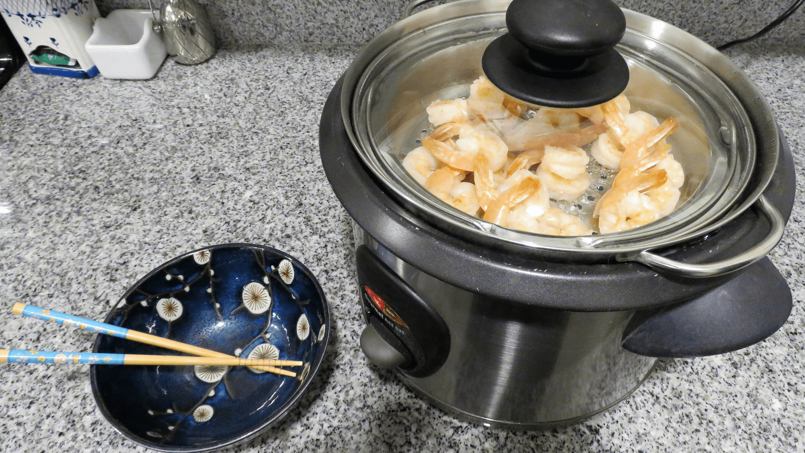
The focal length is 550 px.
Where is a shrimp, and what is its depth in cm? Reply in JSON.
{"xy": [550, 135], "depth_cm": 35.8}
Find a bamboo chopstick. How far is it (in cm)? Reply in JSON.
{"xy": [125, 334], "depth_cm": 38.6}
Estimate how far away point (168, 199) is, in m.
0.54
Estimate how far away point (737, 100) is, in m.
0.35
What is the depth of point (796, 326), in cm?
44.7
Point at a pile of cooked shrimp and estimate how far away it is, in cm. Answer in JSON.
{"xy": [545, 161], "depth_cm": 34.4}
